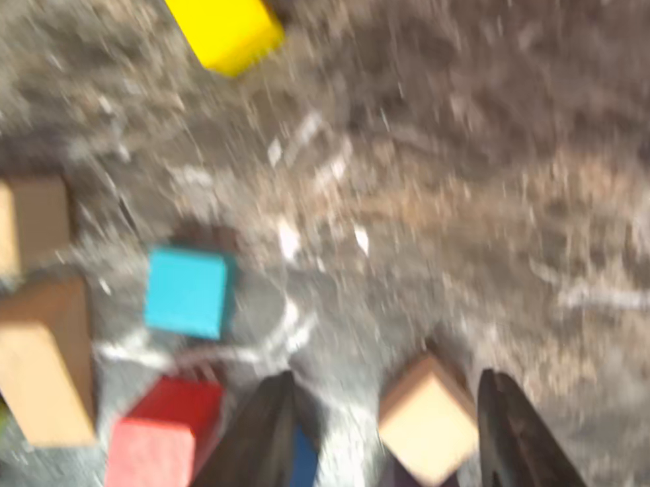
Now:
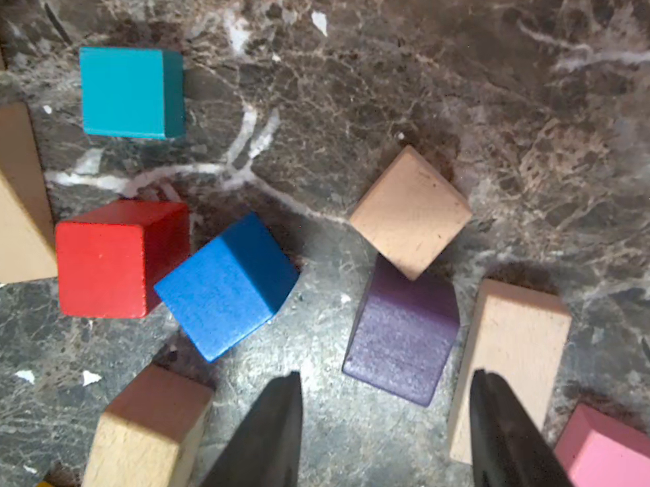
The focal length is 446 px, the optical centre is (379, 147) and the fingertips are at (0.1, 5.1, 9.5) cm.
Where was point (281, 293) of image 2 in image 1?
[304, 481]
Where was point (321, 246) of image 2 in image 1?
[342, 435]
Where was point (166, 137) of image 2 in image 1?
[218, 335]
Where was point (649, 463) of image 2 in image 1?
out of view
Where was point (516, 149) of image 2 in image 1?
[521, 367]
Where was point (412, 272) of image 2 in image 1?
[428, 486]
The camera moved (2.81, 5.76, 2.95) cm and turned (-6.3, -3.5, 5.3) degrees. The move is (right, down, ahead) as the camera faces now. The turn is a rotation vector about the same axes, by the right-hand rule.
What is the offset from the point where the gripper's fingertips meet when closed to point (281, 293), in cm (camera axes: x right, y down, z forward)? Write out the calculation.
Same point in image 1: (304, 481)
Lens distortion: small, but non-square pixels can throw off triangulation
Estimated depth ≈ 15.2 cm
Right of the camera ≈ -3.3 cm
Down from the camera ≈ 4.6 cm
Offset = (right, down, depth) − fingertips = (-3.3, 4.6, 15.2) − (0.1, 5.1, 9.5) = (-3.4, -0.5, 5.7) cm
Between the fingers? no
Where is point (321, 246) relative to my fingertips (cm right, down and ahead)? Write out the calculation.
Same point in image 1: (342, 435)
Lens distortion: small, but non-square pixels can throw off triangulation
Estimated depth ≈ 16.9 cm
Right of the camera ≈ -2.2 cm
Down from the camera ≈ 3.5 cm
Offset = (right, down, depth) − fingertips = (-2.2, 3.5, 16.9) − (0.1, 5.1, 9.5) = (-2.3, -1.6, 7.4) cm
Between the fingers? no
